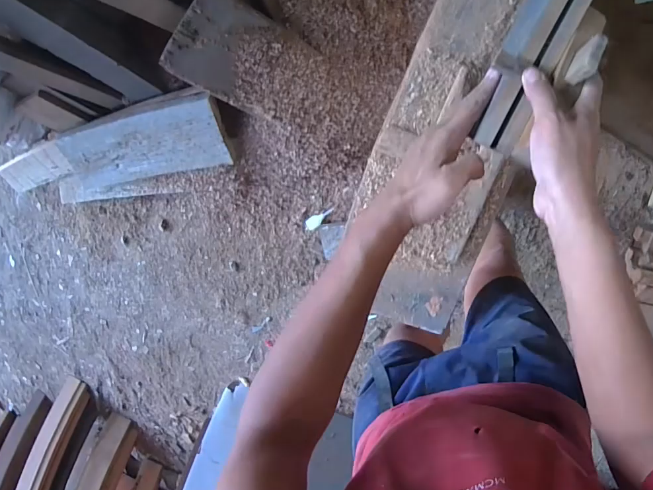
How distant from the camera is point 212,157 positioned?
3.847 feet

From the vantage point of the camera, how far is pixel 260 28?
90.5 cm

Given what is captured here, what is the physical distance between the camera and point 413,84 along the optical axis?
53.1 cm

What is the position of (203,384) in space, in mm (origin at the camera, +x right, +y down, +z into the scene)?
(-557, 569, 1629)

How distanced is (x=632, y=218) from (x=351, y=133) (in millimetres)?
955

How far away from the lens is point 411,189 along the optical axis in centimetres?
37.1

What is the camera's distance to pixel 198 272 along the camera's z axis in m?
1.466

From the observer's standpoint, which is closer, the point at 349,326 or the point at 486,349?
the point at 349,326

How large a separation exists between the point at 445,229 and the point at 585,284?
0.939 feet

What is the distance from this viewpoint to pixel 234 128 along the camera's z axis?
1.156 m

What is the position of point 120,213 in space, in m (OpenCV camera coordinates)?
(-0.817, -0.121, 1.439)

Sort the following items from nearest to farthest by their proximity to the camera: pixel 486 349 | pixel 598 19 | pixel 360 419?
pixel 598 19 < pixel 486 349 < pixel 360 419

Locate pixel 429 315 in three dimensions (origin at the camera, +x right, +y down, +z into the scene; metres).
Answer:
(0.162, 0.113, 0.628)

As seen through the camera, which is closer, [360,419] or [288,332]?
[288,332]

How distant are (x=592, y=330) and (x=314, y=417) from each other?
0.870 feet

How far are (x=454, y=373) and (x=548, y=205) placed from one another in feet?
1.118

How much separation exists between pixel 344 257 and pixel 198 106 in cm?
83.5

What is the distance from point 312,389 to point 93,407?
86.47 inches

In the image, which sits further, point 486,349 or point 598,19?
point 486,349

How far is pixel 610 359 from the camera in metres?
0.276

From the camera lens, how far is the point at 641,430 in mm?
247

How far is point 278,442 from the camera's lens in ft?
1.050

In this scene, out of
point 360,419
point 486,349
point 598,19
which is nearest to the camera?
point 598,19
